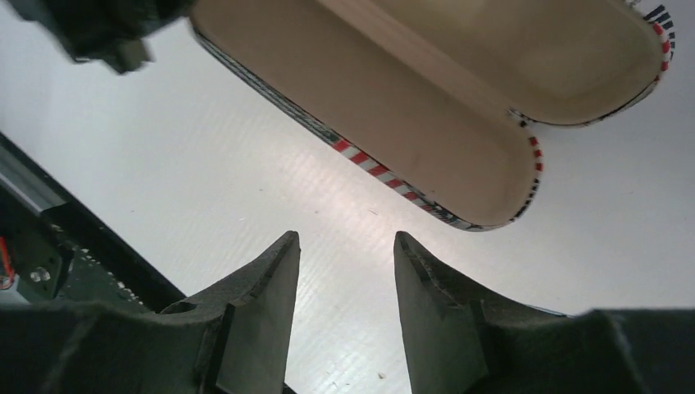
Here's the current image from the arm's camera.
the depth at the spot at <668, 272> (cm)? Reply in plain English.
Looking through the camera, the spot at <668, 272> is about 15.4 cm away.
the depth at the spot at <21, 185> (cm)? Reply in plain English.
Looking through the camera, the spot at <21, 185> is about 29.4 cm away.
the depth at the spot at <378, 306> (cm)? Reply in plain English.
Looking through the camera, the spot at <378, 306> is about 21.1 cm away.
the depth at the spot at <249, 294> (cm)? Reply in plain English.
Looking through the camera, the spot at <249, 294> is about 8.3 cm away.
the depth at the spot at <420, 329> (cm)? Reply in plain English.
Looking through the camera, the spot at <420, 329> is about 9.4 cm away.
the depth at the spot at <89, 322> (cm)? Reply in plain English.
Looking through the camera, the spot at <89, 322> is about 3.3 cm away.
